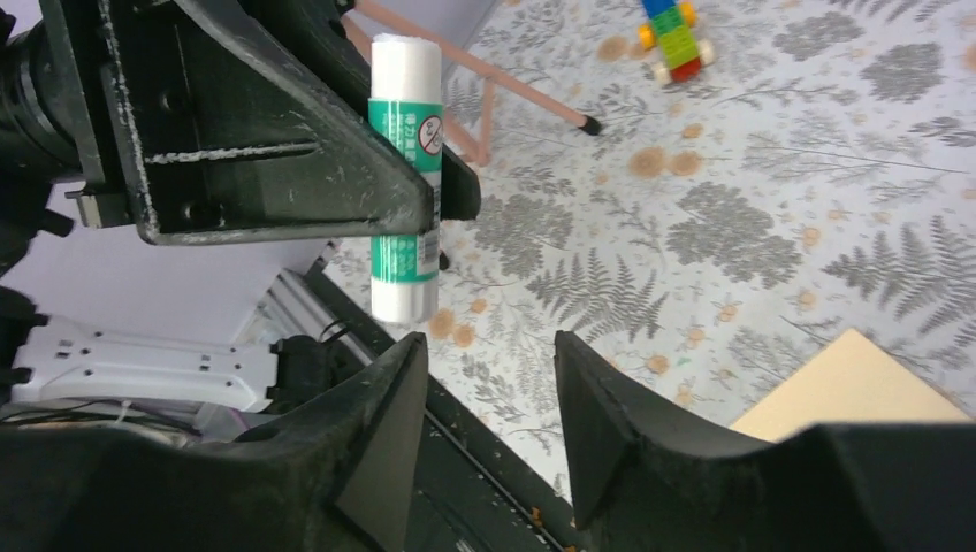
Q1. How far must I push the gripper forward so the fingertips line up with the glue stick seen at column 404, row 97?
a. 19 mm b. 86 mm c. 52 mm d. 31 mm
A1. d.

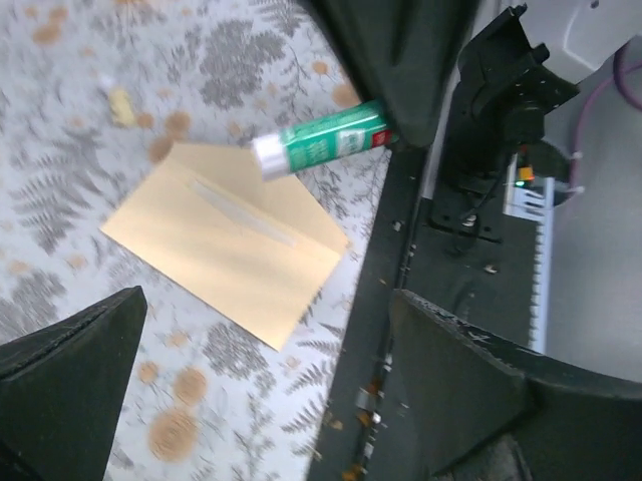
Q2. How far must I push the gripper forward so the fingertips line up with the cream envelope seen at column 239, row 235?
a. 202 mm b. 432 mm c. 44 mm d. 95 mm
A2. a.

